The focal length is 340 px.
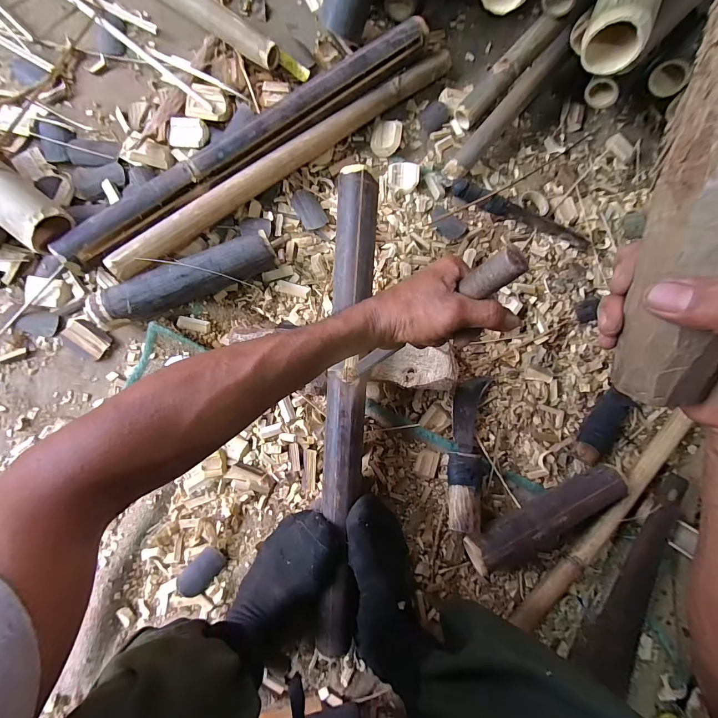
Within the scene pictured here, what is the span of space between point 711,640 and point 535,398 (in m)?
0.351

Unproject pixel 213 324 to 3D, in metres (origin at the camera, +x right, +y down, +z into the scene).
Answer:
(-0.226, -0.053, 0.530)

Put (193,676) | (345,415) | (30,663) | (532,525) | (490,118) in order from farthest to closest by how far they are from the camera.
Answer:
(490,118) > (532,525) > (345,415) > (193,676) > (30,663)

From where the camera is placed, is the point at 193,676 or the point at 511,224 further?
the point at 511,224

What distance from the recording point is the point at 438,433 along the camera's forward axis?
1.762ft

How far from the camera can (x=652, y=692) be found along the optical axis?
532mm

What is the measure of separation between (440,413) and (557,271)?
0.325m

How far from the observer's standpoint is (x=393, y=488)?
1.744 feet

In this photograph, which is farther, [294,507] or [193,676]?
[294,507]

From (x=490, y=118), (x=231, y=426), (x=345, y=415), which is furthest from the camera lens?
(x=490, y=118)

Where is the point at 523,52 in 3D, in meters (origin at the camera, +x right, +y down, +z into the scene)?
(0.266, -0.496, 0.550)

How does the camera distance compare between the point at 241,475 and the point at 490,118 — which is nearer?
the point at 241,475

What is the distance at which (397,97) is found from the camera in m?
0.570

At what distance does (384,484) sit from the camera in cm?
52.9

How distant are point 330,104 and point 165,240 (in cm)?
33.2

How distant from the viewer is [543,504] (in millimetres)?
505

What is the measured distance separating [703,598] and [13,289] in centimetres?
85.2

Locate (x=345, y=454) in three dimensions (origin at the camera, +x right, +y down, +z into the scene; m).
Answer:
(-0.018, 0.127, 0.451)

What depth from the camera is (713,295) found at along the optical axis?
161mm

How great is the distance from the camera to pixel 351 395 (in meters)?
0.450

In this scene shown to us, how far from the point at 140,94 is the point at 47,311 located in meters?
0.382

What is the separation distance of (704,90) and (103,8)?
0.822m

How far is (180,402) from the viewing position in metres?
0.229
